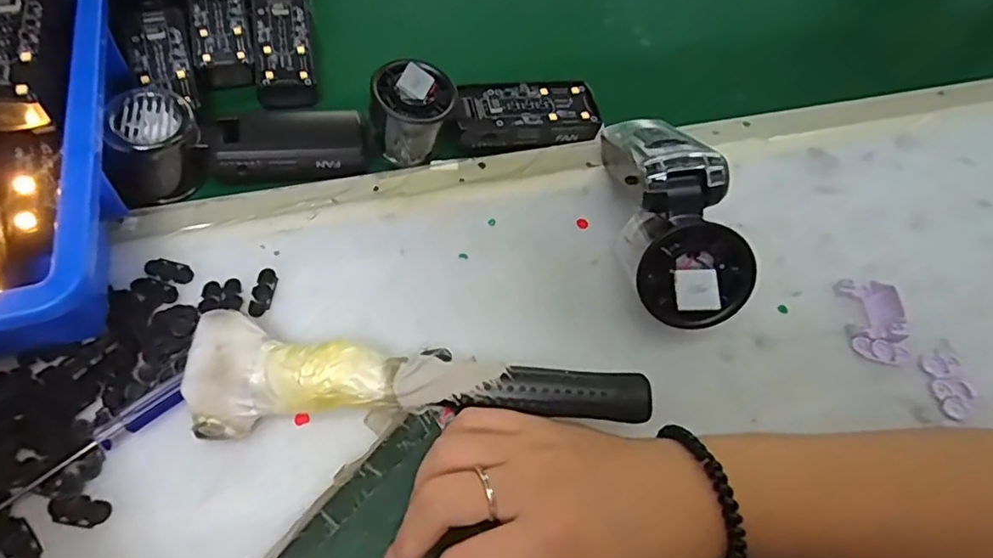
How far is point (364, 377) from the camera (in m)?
0.269
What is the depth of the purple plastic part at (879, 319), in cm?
32.6
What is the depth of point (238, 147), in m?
0.346
